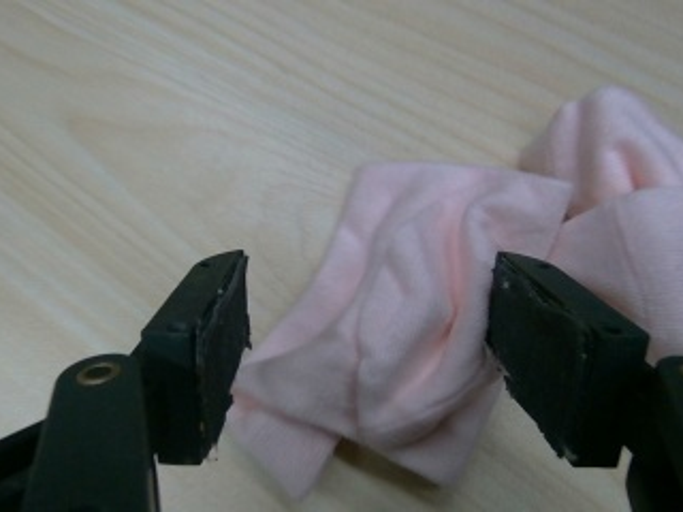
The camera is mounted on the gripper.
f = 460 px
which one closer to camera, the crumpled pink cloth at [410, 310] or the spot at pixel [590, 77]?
crumpled pink cloth at [410, 310]

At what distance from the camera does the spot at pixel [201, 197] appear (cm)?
14.8

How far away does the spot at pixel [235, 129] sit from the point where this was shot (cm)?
15.7

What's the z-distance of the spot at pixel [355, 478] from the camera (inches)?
4.8

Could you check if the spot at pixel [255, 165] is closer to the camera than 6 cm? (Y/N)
N

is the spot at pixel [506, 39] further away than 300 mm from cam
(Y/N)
N

